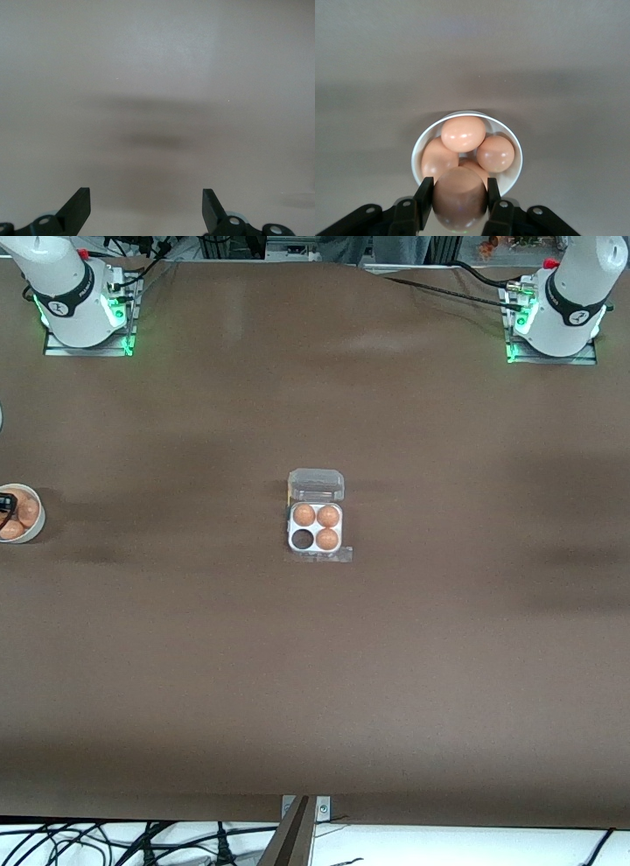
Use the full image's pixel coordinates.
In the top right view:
the round white bowl at <513, 172> z distance from camera	21.9 centimetres.
the small light-brown oval egg at <459, 198> z distance from camera	12.5 centimetres.
the point at <423, 203> z distance from camera	12.6 centimetres.
the point at <410, 101> z distance from camera	22.3 centimetres.
the point at <451, 224> z distance from camera	12.3 centimetres.
the point at <557, 64> z distance from camera	21.9 centimetres.
